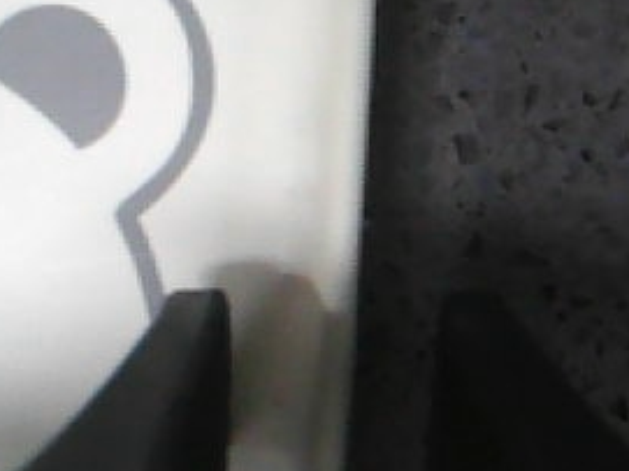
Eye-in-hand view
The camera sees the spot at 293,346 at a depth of 13 centimeters.
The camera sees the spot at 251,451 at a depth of 13 centimeters.
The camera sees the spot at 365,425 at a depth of 13 centimeters.
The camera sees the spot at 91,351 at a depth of 13 centimeters.
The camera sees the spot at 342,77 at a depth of 12 centimeters.
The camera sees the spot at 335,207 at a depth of 12 centimeters.
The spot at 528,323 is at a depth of 13 centimeters.
